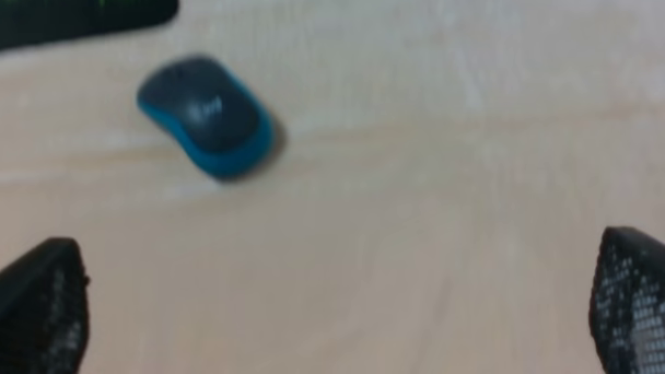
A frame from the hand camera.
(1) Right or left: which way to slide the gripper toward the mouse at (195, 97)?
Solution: left
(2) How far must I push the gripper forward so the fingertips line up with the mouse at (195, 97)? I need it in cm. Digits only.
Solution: 26
